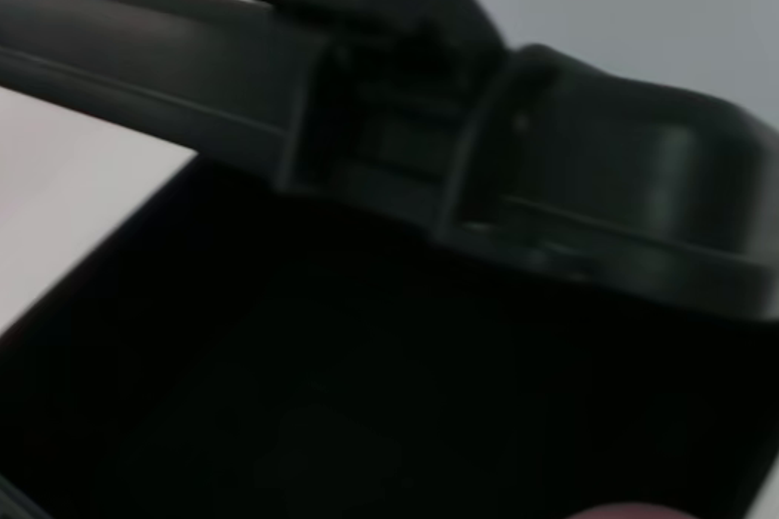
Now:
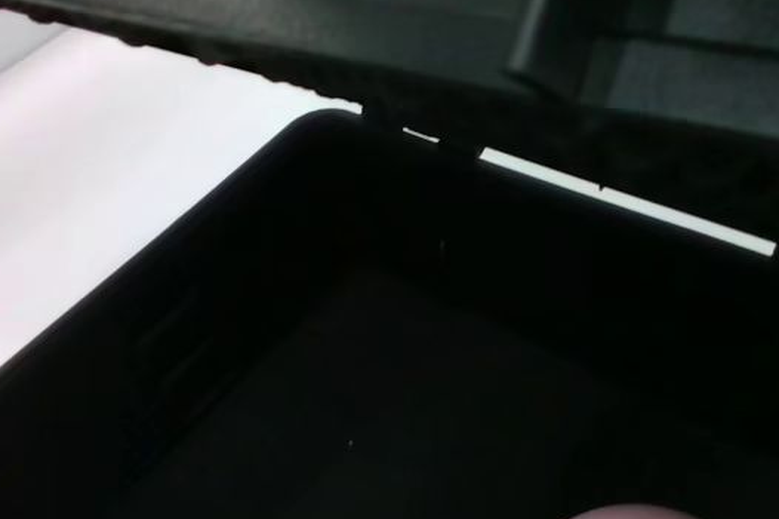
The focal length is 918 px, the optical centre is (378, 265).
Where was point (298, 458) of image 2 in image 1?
[264, 396]
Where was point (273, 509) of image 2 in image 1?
[244, 438]
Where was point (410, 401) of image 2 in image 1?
[359, 344]
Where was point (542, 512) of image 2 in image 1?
[467, 432]
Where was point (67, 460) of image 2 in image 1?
[68, 403]
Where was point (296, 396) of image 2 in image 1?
[262, 344]
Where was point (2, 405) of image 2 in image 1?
[11, 360]
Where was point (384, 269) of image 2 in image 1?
[336, 231]
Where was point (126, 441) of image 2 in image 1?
[117, 386]
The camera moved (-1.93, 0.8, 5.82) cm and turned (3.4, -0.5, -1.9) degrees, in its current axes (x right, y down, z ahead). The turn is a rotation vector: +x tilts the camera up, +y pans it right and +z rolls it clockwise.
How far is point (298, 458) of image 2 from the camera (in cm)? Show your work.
In image 1: (264, 396)
Lens distortion: small
Without the rotation = (264, 396) rotated by (-3.4, 0.5, 1.9) degrees = (266, 448)
Parallax in x = 266 − 298 = -32 px
Pixels from centre = 266 − 378 = -112 px
Depth = (focal length × move right − pixels from centre × move ahead) ÷ parallax = (918 × (-1.93) − (-112) × 5.82) ÷ (-32) = (-1771.74 − (-651.84)) ÷ (-32) = -1119.9 ÷ (-32) = 35.0 cm
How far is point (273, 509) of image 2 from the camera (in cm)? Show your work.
In image 1: (244, 438)
Lens distortion: small
Without the rotation = (244, 438) rotated by (-3.4, 0.5, 1.9) degrees = (244, 490)
Parallax in x = 244 − 273 = -29 px
Pixels from centre = 244 − 378 = -134 px
Depth = (focal length × move right − pixels from centre × move ahead) ÷ parallax = (918 × (-1.93) − (-134) × 5.82) ÷ (-29) = (-1771.74 − (-779.88)) ÷ (-29) = -991.86 ÷ (-29) = 34.2 cm
